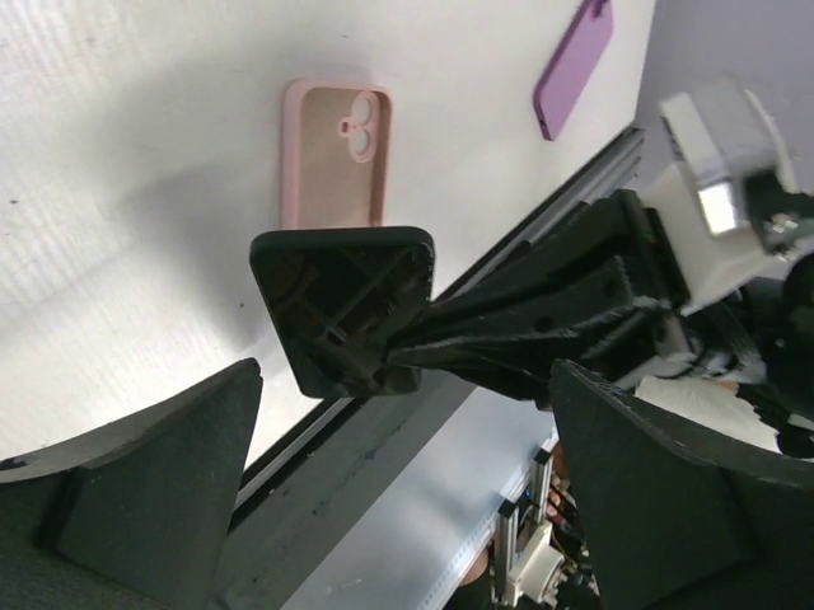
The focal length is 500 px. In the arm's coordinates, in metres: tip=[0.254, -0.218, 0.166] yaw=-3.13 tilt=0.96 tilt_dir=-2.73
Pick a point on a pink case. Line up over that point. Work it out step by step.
Pink case: pixel (332, 178)
Where the gripper would land: (148, 246)
Gap right in the image ~ 0.111 m
Gap up in the image ~ 0.005 m
Image right, in the arm's axes = (cos(yaw), sin(yaw)) = (cos(-3.13), sin(-3.13)) = (-1.000, -0.012)
Image up, in the arm's axes = (-sin(yaw), cos(yaw)) = (0.012, -1.000)
Move = gap right * image right + gap up * image up = 0.111 * (-1.000, -0.012) + 0.005 * (0.012, -1.000) = (-0.111, -0.006) m
Goal = tip + move = (0.254, -0.218) + (-0.111, -0.006) = (0.143, -0.224) m
Distance to move = sqrt((-0.111)**2 + (-0.006)**2) = 0.111 m
Lined up before the move (within 0.02 m)? 0.111 >= 0.02, so no
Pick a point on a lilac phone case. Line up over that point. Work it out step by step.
Lilac phone case: pixel (561, 85)
Where the gripper would land: (148, 246)
Gap right in the image ~ 0.400 m
Gap up in the image ~ 0.025 m
Image right, in the arm's axes = (cos(yaw), sin(yaw)) = (cos(-3.13), sin(-3.13)) = (-1.000, -0.012)
Image up, in the arm's axes = (-sin(yaw), cos(yaw)) = (0.012, -1.000)
Move = gap right * image right + gap up * image up = 0.400 * (-1.000, -0.012) + 0.025 * (0.012, -1.000) = (-0.400, -0.030) m
Goal = tip + move = (0.254, -0.218) + (-0.400, -0.030) = (-0.146, -0.248) m
Distance to move = sqrt((-0.400)**2 + (-0.030)**2) = 0.401 m
Lined up before the move (within 0.02 m)? 0.401 >= 0.02, so no
